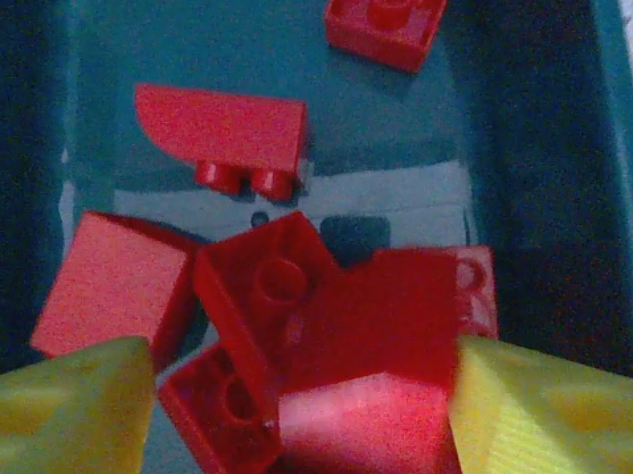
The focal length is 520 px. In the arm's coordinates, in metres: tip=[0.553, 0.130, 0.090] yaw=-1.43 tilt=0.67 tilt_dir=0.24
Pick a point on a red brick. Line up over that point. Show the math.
Red brick: at (375, 423)
Spot straight below the gripper: (298, 361)
Gap right in the image ≈ 0.013 m
Gap up in the image ≈ -0.008 m
Image right, in the arm's axes = (cos(yaw), sin(yaw)) = (cos(-1.43), sin(-1.43)) = (0.140, -0.990)
Image up, in the arm's axes = (-sin(yaw), cos(yaw)) = (0.990, 0.140)
Move = gap right · image right + gap up · image up = 0.013 · (0.140, -0.990) + (-0.008) · (0.990, 0.140) = (-0.006, -0.014) m
Target = tip + move = (0.553, 0.130) + (-0.006, -0.014) = (0.547, 0.116) m
Length of the move = √((-0.006)² + (-0.014)²) = 0.015 m
Lined up before the move (within 0.02 m)? 0.015 < 0.02, so yes
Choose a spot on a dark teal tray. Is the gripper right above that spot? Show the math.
Dark teal tray: at (613, 111)
Spot straight below the gripper: (298, 361)
Gap right in the image ≈ 0.061 m
Gap up in the image ≈ 0.045 m
Image right, in the arm's axes = (cos(yaw), sin(yaw)) = (cos(-1.43), sin(-1.43)) = (0.140, -0.990)
Image up, in the arm's axes = (-sin(yaw), cos(yaw)) = (0.990, 0.140)
Move = gap right · image right + gap up · image up = 0.061 · (0.140, -0.990) + 0.045 · (0.990, 0.140) = (0.053, -0.054) m
Target = tip + move = (0.553, 0.130) + (0.053, -0.054) = (0.606, 0.076) m
Length of the move = √(0.053² + (-0.054)²) = 0.076 m
Lined up (within 0.02 m)? 0.076 ≥ 0.02, so no
